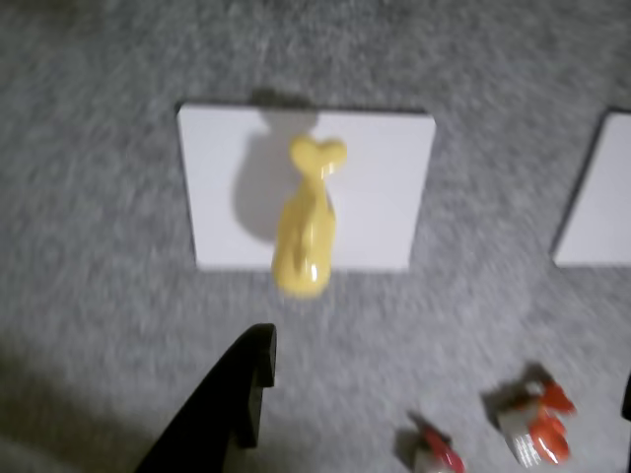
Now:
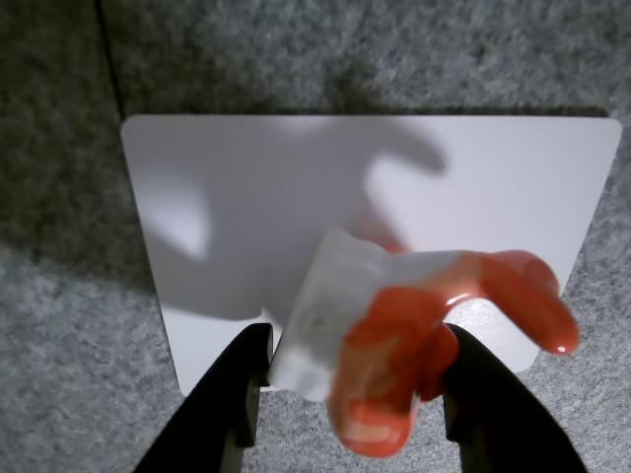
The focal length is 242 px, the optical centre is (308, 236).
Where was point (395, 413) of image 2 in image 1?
moved
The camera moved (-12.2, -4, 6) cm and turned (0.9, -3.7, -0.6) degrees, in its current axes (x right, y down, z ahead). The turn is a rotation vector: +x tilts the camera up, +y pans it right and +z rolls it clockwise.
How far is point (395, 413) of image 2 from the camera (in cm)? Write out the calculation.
Match in image 1: it moved, so can't triangulate
Estimated depth ≈ 7.0 cm
